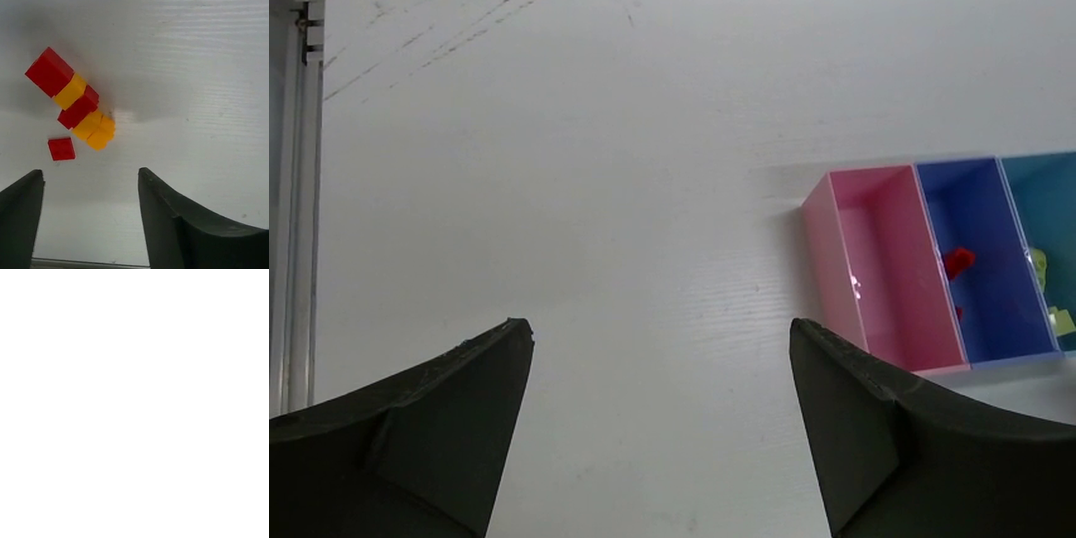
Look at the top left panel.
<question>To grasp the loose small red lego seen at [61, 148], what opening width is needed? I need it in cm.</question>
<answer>1.7</answer>
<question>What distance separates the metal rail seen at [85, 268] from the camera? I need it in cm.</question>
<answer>26.7</answer>
